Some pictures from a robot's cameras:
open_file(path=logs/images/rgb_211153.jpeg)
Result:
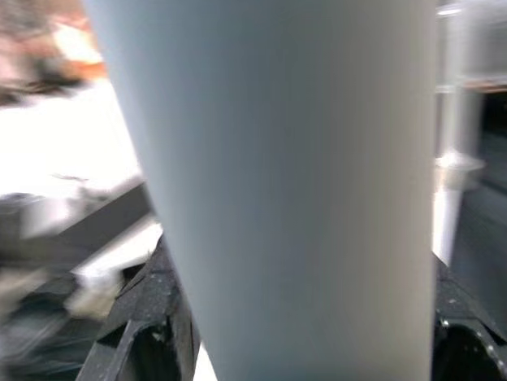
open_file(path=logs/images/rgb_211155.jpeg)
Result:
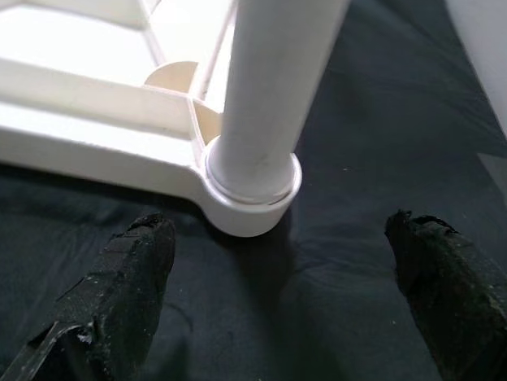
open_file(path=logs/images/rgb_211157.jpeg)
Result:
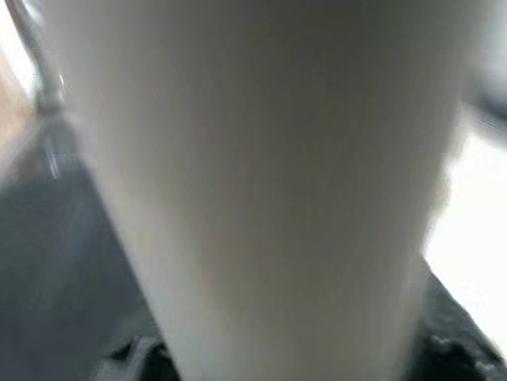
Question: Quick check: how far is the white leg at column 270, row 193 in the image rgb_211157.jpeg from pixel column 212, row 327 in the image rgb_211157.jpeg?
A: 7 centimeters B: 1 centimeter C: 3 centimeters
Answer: C

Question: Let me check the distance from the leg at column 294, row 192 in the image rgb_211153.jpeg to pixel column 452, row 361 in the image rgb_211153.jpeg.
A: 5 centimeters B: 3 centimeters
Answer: A

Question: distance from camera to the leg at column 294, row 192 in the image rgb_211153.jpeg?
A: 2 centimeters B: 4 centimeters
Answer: B

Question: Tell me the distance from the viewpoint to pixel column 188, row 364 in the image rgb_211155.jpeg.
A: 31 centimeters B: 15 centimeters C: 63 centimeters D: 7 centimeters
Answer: B

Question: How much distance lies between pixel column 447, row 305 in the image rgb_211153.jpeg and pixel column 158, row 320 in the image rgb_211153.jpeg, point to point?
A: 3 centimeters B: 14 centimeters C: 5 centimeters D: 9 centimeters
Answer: C

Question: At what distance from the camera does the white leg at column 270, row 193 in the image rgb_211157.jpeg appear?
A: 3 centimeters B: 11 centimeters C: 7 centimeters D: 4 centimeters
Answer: D

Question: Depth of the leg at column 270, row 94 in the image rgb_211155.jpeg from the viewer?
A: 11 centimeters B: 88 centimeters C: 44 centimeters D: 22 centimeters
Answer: A

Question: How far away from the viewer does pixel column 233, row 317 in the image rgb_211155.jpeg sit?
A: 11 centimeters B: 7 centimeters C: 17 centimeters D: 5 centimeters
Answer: C

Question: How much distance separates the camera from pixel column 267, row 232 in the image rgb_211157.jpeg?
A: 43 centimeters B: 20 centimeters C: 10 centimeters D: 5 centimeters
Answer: D

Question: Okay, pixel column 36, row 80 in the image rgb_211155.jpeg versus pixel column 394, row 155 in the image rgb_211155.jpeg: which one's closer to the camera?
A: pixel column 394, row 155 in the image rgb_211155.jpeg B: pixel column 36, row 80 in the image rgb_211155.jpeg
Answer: B

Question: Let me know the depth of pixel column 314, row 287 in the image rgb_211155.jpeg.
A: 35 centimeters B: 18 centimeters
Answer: B

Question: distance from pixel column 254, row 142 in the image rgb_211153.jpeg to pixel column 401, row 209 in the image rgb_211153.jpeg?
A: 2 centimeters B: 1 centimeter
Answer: A

